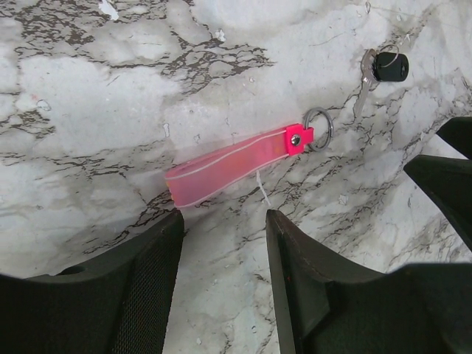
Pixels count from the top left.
Along the gripper's pointing direction, the small silver key seen at (x=369, y=79) lies ahead of the fingertips by 12.1 centimetres.
The horizontal offset in the image from the tool tip to the small silvery key seen at (x=380, y=66) is 11.9 centimetres to the right.
The small silvery key seen at (x=380, y=66) sits 22.3 centimetres from the camera.
I need to move sideways to line up with the small silver key seen at (x=369, y=79), and the move is 11.0 centimetres to the right.
Distance from the claw tips to the little dark key seen at (x=394, y=73) is estimated at 19.1 centimetres.
